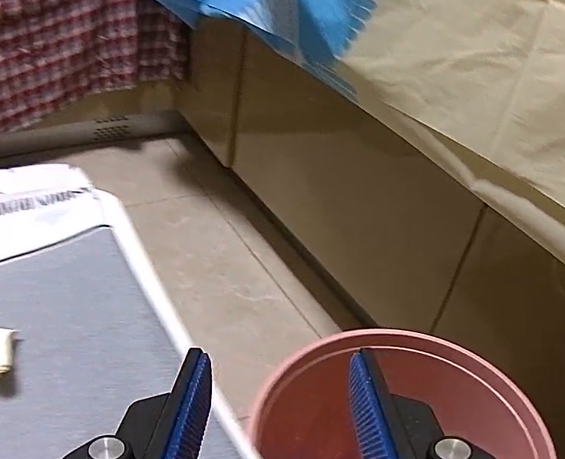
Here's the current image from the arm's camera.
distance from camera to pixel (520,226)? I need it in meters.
Roughly 0.368 meters

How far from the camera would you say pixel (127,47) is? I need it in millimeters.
Roughly 1069 millimeters

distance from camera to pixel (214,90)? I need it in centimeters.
Roughly 102.6 centimeters

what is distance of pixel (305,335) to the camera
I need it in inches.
Roughly 30.7 inches

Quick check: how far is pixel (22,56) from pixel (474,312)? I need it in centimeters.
Roughly 108.3 centimeters

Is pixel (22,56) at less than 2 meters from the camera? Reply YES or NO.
YES

